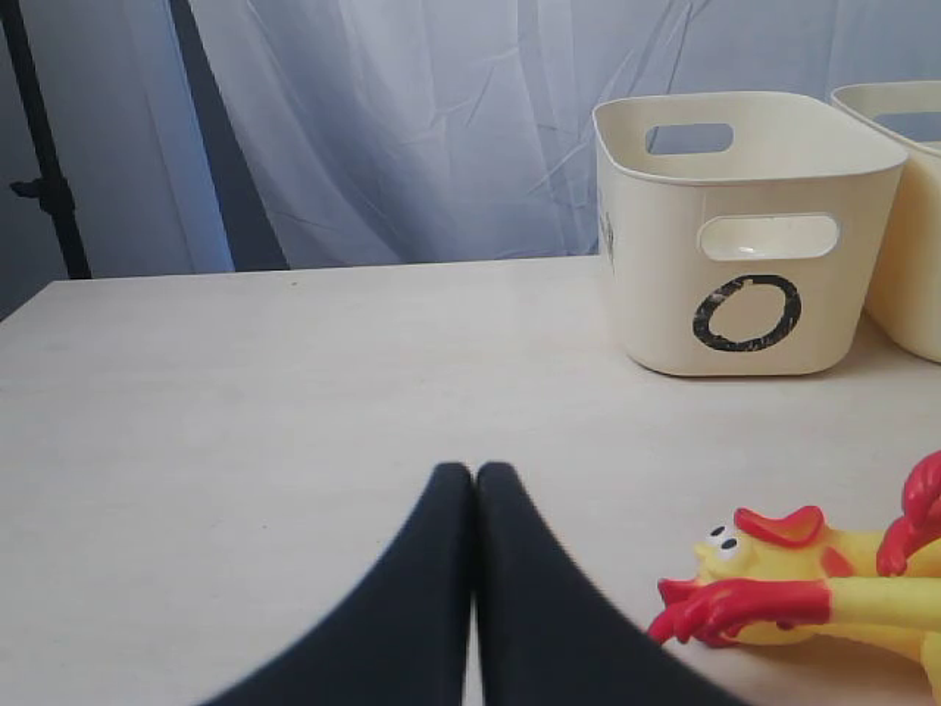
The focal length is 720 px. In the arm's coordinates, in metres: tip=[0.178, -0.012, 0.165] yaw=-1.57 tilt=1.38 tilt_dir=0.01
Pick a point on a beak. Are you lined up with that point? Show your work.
Beak: pixel (674, 592)
Going straight down, the gripper lands: below the image
Gap right in the image ≈ 0.078 m
Gap up in the image ≈ 0.114 m
Image right, in the arm's axes = (cos(yaw), sin(yaw)) = (cos(-1.57), sin(-1.57)) = (0.001, -1.000)
Image up, in the arm's axes = (-sin(yaw), cos(yaw)) = (1.000, 0.001)
Move = gap right * image right + gap up * image up = 0.078 * (0.001, -1.000) + 0.114 * (1.000, 0.001) = (0.114, -0.078) m
New position = tip + move = (0.178, -0.012) + (0.114, -0.078) = (0.292, -0.090) m
Length of the move = sqrt(0.114^2 + (-0.078)^2) = 0.138 m
Lined up (within 0.02 m)? 0.138 >= 0.02, so no
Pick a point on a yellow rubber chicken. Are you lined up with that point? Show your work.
Yellow rubber chicken: pixel (791, 580)
Going straight down, the gripper lands: below the image
Gap right in the image ≈ 0.109 m
Gap up in the image ≈ 0.089 m
Image right, in the arm's axes = (cos(yaw), sin(yaw)) = (cos(-1.57), sin(-1.57)) = (0.001, -1.000)
Image up, in the arm's axes = (-sin(yaw), cos(yaw)) = (1.000, 0.001)
Move = gap right * image right + gap up * image up = 0.109 * (0.001, -1.000) + 0.089 * (1.000, 0.001) = (0.089, -0.109) m
New position = tip + move = (0.178, -0.012) + (0.089, -0.109) = (0.267, -0.121) m
Length of the move = sqrt(0.089^2 + (-0.109)^2) = 0.141 m
Lined up (within 0.02 m)? 0.141 >= 0.02, so no
